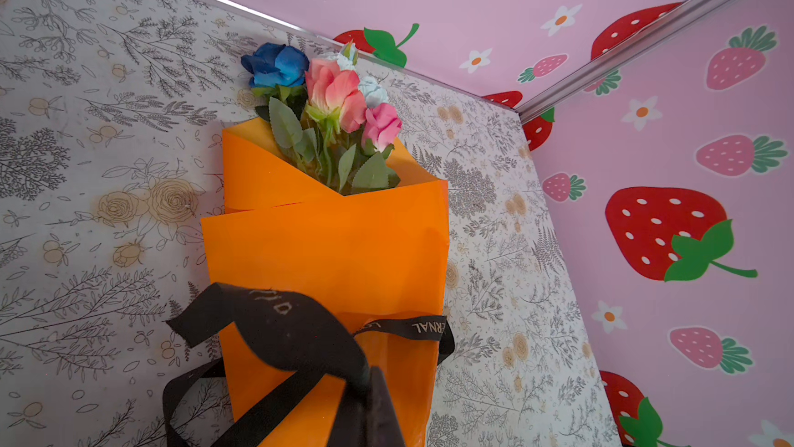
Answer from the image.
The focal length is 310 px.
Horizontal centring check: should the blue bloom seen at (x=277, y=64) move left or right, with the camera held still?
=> right
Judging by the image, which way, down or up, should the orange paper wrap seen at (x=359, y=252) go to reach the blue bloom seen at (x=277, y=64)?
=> up
